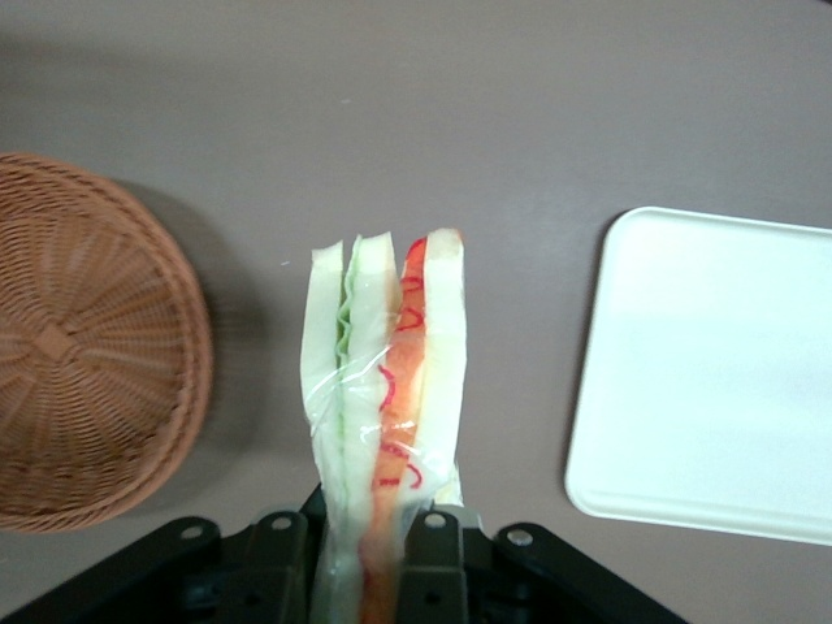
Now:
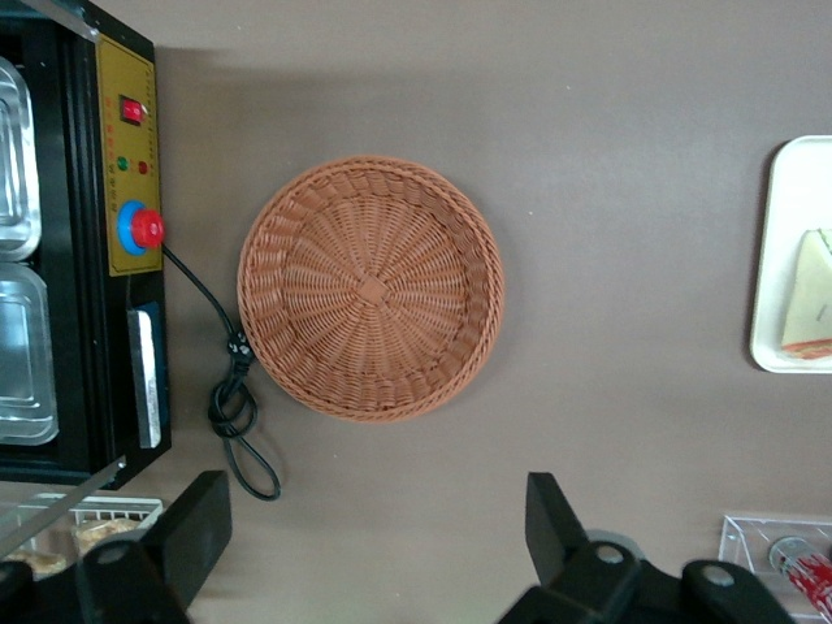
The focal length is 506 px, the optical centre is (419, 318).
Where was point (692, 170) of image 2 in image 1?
[504, 233]
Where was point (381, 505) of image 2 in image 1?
out of view
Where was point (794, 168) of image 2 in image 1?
[636, 247]
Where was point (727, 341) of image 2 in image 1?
[539, 465]
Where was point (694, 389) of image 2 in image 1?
[493, 524]
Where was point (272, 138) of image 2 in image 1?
out of view
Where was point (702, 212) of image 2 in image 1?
[515, 290]
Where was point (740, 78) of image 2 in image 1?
[572, 120]
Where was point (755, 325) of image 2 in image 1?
[576, 449]
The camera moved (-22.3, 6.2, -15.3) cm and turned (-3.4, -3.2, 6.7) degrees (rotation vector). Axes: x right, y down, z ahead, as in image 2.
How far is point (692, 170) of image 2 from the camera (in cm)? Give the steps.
Match in image 1: (504, 233)
Lens distortion: small
Without the rotation = (504, 233) rotated by (3.4, 3.2, -6.7) degrees = (522, 189)
Disparity in x = 522 - 692 = -170 px
Pixels from centre = 522 - 419 = 103 px
Depth = (focal length × move right - pixels from centre × move ahead) / disparity = (506 × (-22.3) - 103 × (-15.3)) / (-170) = (-11283.8 - (-1575.9)) / (-170) = -9707.9 / (-170) = 57.1 cm
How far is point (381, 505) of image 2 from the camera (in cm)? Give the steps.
Match in image 1: out of view, so can't triangulate
Depth ≈ 65.5 cm
